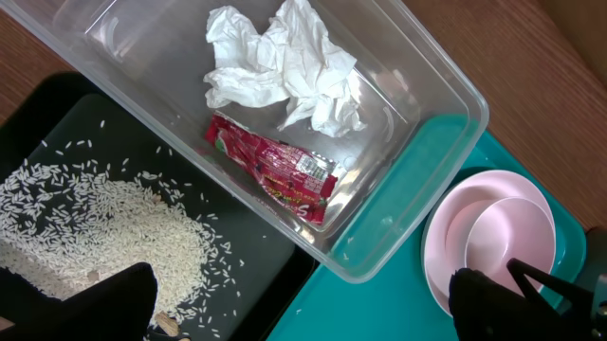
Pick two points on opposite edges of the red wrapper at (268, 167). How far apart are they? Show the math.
Physical size ≈ 13.0 cm
Opposite edges: (205, 138), (329, 196)
Size in pixels = √((329 - 205)² + (196 - 138)²) = 137 px
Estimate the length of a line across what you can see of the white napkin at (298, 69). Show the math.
Physical size ≈ 13.3 cm
Opposite edges: (204, 79), (354, 64)
Size in pixels = √((354 - 204)² + (79 - 64)²) = 151 px
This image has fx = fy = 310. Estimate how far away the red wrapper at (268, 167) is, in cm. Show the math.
Distance = focal length × physical size / size in pixels = 310 × 13.0 / 137 = 29.4 cm
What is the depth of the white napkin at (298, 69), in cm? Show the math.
Distance = focal length × physical size / size in pixels = 310 × 13.3 / 151 = 27.3 cm
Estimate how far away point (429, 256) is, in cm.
34.5
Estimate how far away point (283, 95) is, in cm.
27.5
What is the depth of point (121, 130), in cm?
28.2
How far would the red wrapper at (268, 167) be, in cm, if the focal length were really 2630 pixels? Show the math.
Distance = focal length × physical size / size in pixels = 2630 × 13.0 / 137 = 249.6 cm
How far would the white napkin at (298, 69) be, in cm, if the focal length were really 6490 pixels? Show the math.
Distance = focal length × physical size / size in pixels = 6490 × 13.3 / 151 = 571.6 cm
